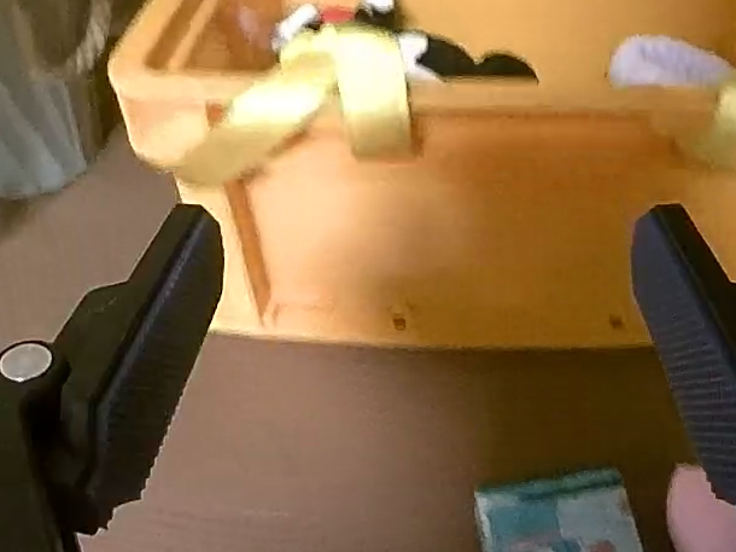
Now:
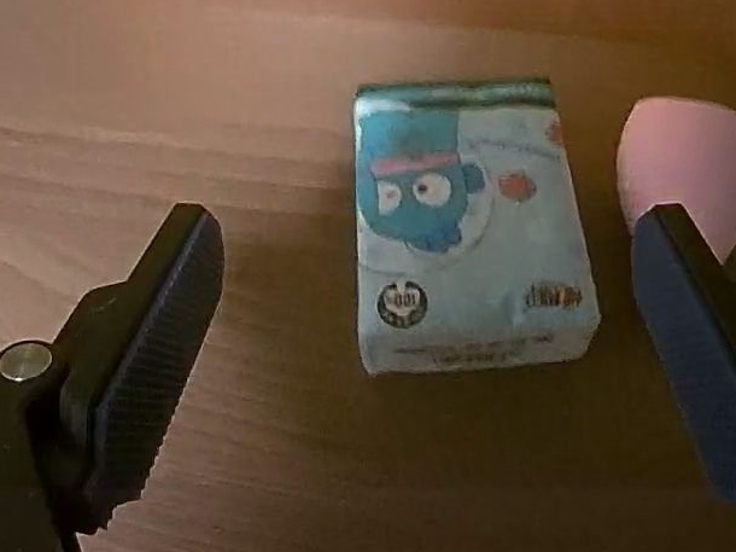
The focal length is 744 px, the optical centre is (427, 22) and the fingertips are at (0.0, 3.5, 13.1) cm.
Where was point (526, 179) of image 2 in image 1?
[608, 543]
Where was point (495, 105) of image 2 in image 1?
[580, 491]
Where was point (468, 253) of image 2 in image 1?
out of view
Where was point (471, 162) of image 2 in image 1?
[569, 537]
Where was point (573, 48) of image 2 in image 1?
[626, 413]
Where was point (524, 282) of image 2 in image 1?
out of view
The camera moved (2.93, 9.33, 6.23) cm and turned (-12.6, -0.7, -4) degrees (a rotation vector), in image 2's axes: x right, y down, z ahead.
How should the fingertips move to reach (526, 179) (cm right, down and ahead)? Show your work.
In image 1: (608, 543)
Lens distortion: too large to triangulate
Estimated depth ≈ 16.8 cm
Right of the camera = (x - centre x) × depth / focal length = (526 - 427) × 16.8 / 744 = 2.2 cm
Down from the camera = (y - centre y) × depth / focal length = (179 - 22) × 16.8 / 744 = 3.5 cm
From the fingertips = (right, down, depth) - fingertips = (2.2, 3.5, 16.8) - (0.0, 3.5, 13.1) = (2.2, 0.0, 3.7) cm
Between the fingers? no
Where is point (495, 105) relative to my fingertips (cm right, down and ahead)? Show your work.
In image 1: (580, 491)
Lens distortion: too large to triangulate
Estimated depth ≈ 18.4 cm
Right of the camera = (x - centre x) × depth / focal length = (495 - 427) × 18.4 / 744 = 1.7 cm
Down from the camera = (y - centre y) × depth / focal length = (105 - 22) × 18.4 / 744 = 2.1 cm
From the fingertips = (right, down, depth) - fingertips = (1.7, 2.1, 18.4) - (0.0, 3.5, 13.1) = (1.7, -1.4, 5.3) cm
Between the fingers? no
